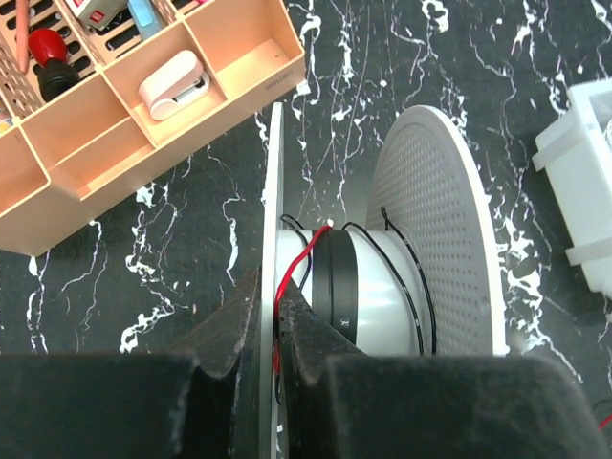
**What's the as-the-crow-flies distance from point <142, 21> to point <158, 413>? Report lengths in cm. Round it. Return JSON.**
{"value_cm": 48}

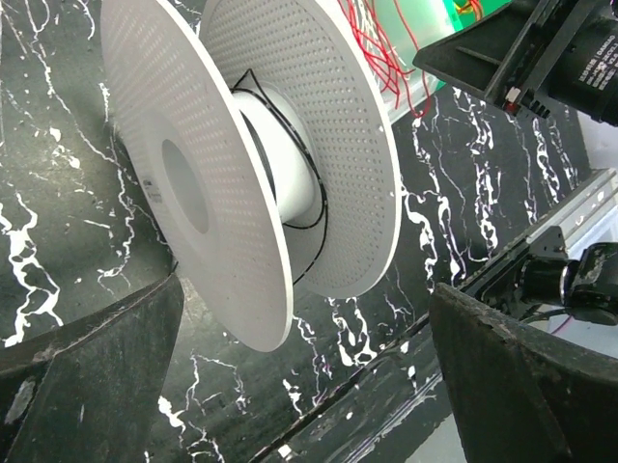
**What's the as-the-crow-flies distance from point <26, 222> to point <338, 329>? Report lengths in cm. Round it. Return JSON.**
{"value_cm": 27}

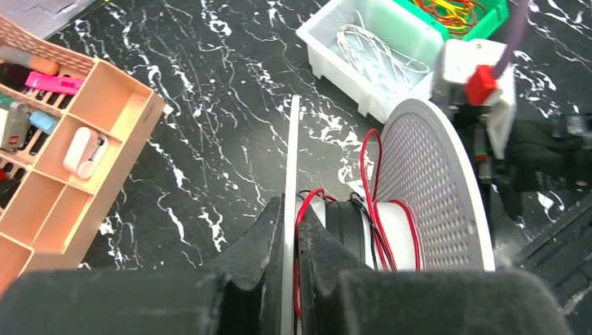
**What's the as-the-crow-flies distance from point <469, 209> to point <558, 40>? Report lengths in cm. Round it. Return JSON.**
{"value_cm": 54}

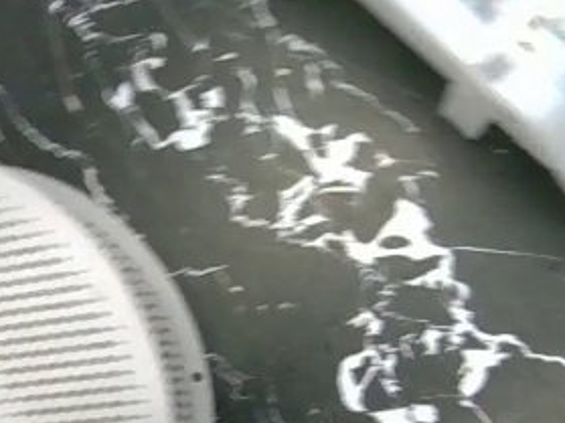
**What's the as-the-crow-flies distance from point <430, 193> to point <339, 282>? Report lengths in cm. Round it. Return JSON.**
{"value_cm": 4}

